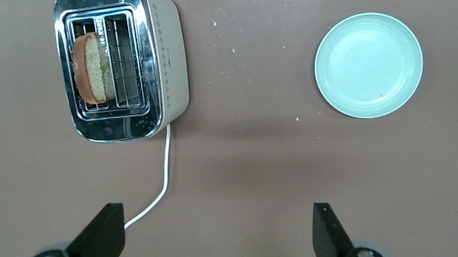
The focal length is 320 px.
Left or right: which lateral move takes the gripper away from the toaster?
A. left B. right
=> B.
Which direction should the gripper move sideways to line up with the bread slice?
A. left B. right
=> A.
Determine whether a 360 millimetres forward translation of the gripper leaves the fingertips short of the point level with the bread slice.
A. No B. Yes
=> A.
Would a 480 millimetres advance of the gripper push its fingertips past the spot where they're even with the toaster?
A. Yes B. No
=> A.
